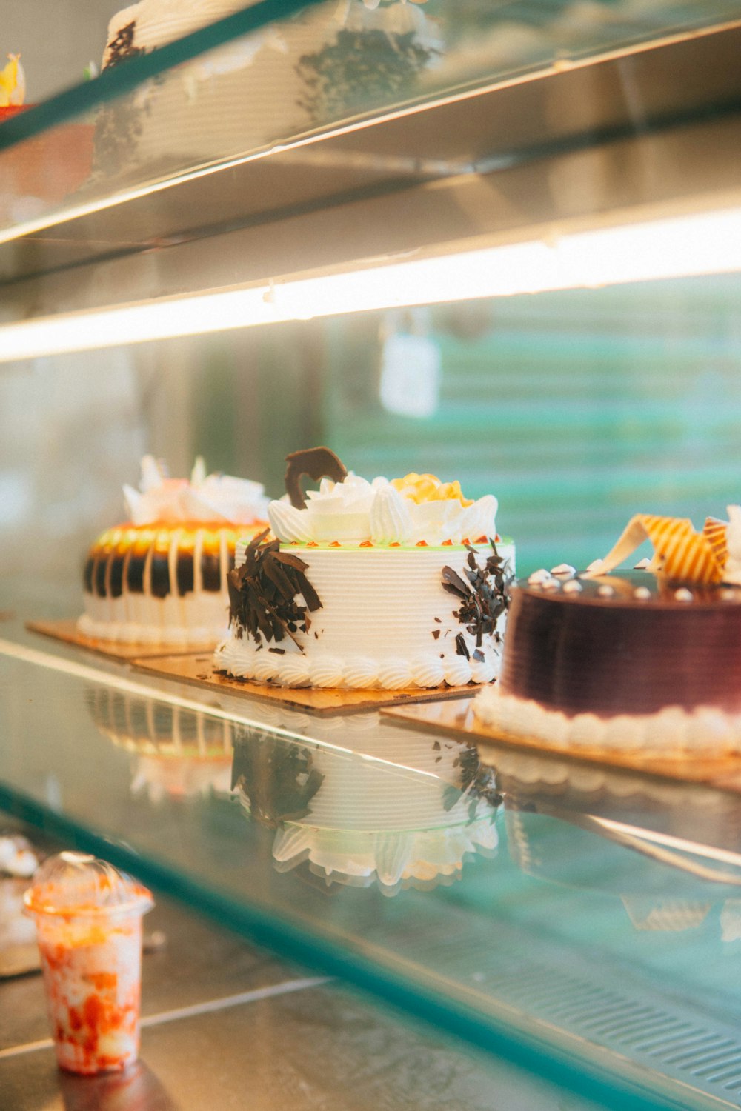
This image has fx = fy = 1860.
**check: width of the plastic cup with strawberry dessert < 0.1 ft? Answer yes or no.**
No

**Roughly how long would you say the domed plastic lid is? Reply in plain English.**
That's around 0.3 ft.

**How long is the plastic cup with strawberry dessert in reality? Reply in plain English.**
Looks like 0.5 ft.

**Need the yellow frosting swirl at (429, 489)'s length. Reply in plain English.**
0.2 ft end to end.

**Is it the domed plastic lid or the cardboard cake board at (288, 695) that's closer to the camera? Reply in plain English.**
The cardboard cake board is nearer the lens.

